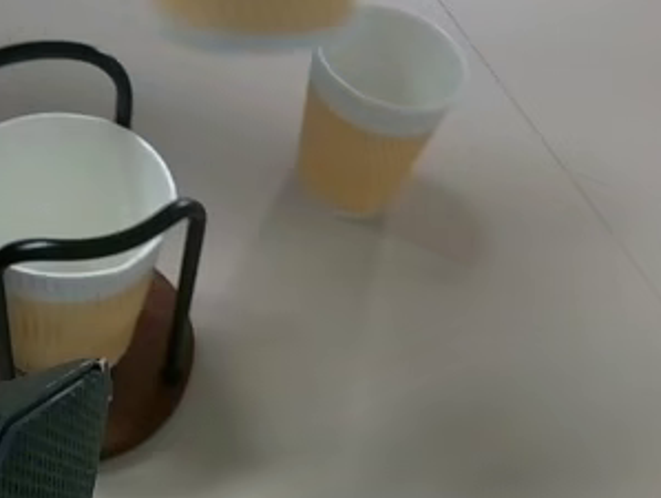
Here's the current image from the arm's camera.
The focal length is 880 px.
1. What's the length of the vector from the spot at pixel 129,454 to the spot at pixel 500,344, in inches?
7.3
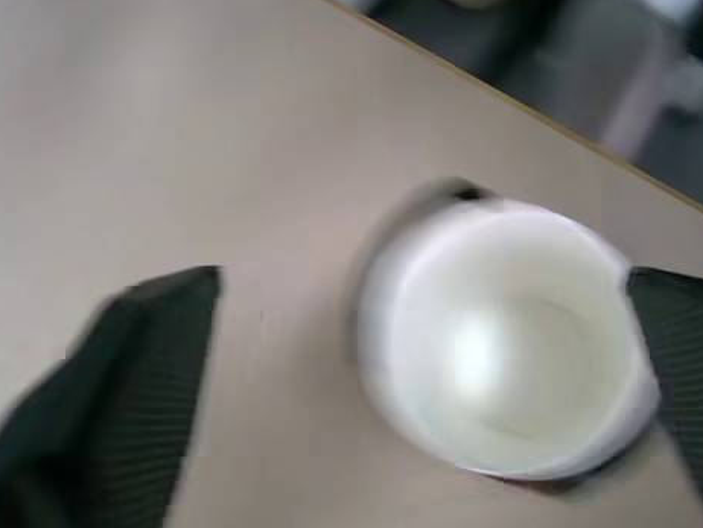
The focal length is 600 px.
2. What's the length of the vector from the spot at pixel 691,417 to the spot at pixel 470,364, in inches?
4.2
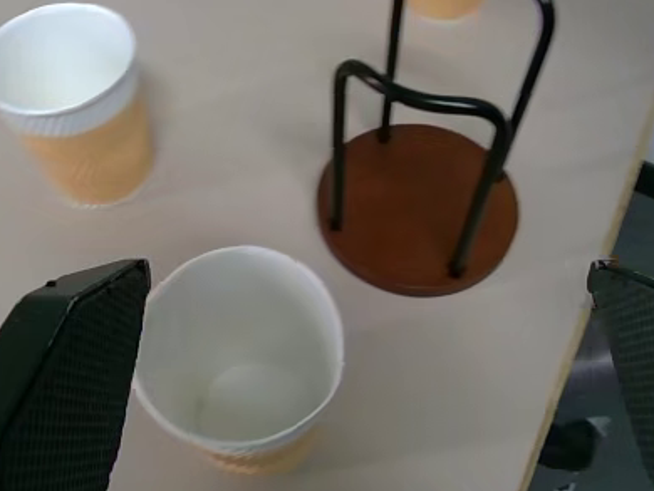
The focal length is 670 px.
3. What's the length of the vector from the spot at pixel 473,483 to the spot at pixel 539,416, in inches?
1.7
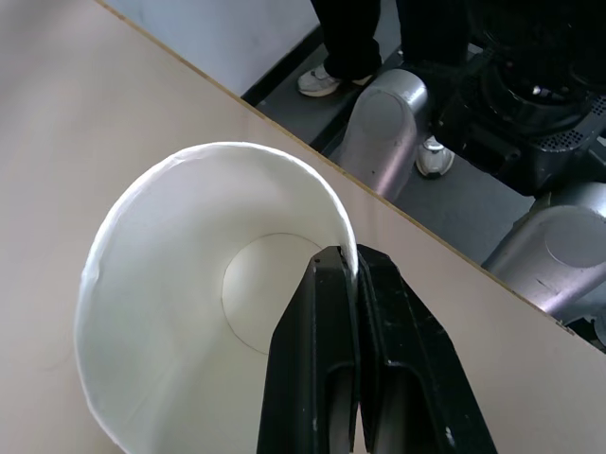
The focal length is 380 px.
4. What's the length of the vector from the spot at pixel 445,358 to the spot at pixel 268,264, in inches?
3.6
